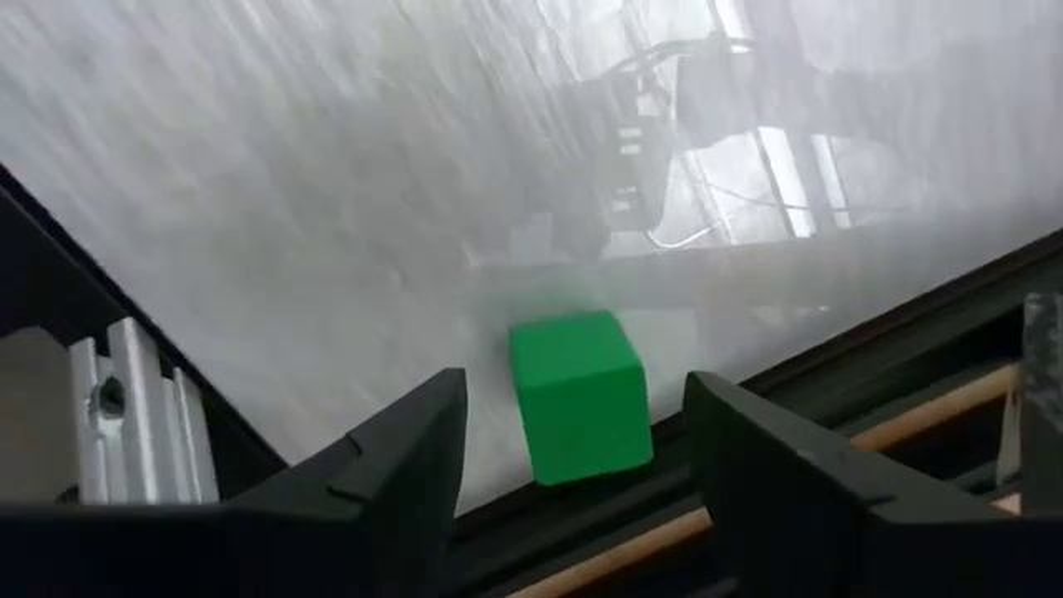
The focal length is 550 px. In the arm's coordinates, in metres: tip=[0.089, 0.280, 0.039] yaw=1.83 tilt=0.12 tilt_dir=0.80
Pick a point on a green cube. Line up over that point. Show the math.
Green cube: at (578, 401)
Going straight down, the gripper lands at: (557, 283)
Error right in the picture ≈ 0.001 m
Error up in the picture ≈ -0.013 m
Picture right, in the arm's axes = (cos(yaw), sin(yaw)) = (cos(1.83), sin(1.83)) = (-0.256, 0.967)
Picture up, in the arm's axes = (-sin(yaw), cos(yaw)) = (-0.967, -0.256)
Move = error right · picture right + error up · picture up = 0.001 · (-0.256, 0.967) + (-0.013) · (-0.967, -0.256) = (0.012, 0.004) m
Goal = tip + move = (0.089, 0.280) + (0.012, 0.004) = (0.101, 0.284) m
Distance to move = √(0.012² + 0.004²) = 0.013 m
Lined up to begin with (within 0.02 m)? 0.013 < 0.02, so yes
